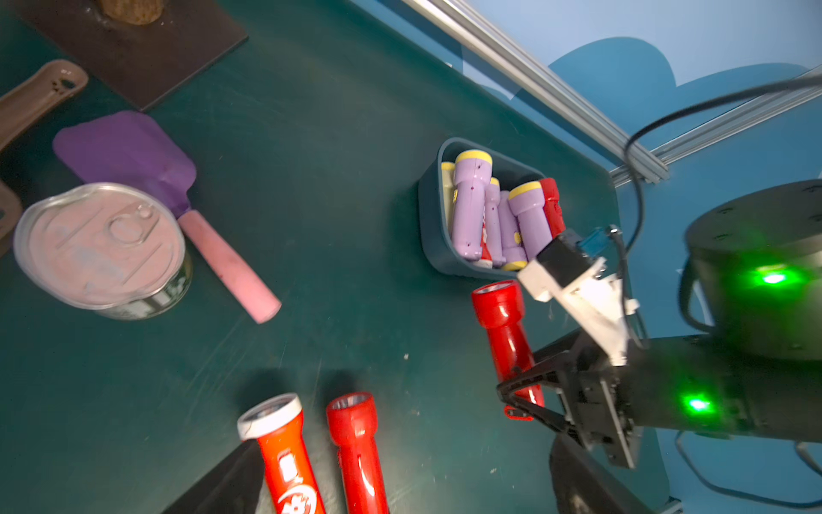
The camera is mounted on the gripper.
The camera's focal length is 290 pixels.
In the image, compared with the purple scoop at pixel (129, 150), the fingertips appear lower.
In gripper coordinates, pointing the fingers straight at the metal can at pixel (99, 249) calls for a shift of 7.5 inches left and 0.8 inches up.
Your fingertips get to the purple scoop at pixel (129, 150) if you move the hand 8.7 inches left, 2.6 inches up and 7.2 inches forward.
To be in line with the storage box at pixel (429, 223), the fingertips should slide 1.1 inches right.
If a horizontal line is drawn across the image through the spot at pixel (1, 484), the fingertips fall above it.
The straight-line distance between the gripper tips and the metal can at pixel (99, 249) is 8.6 inches.
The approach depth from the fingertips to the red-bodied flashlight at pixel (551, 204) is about 13.8 inches.
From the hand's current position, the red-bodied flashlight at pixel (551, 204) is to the right.
